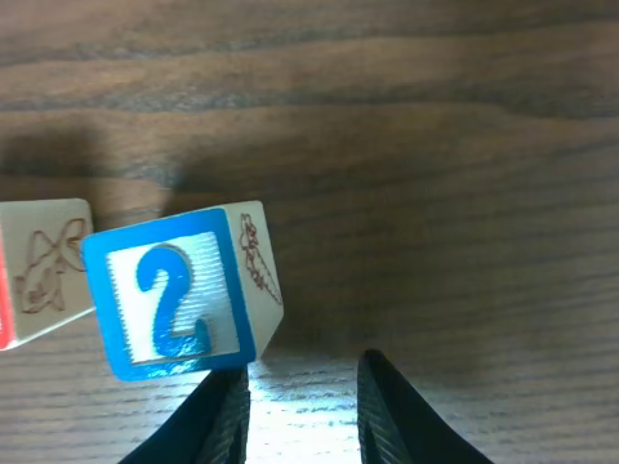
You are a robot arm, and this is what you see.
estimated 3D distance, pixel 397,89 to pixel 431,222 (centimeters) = 3.2
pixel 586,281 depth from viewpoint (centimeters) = 9.7
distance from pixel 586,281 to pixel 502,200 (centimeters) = 2.7
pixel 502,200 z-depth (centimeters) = 9.7
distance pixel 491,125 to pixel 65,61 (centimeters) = 10.7
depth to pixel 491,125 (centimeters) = 9.6
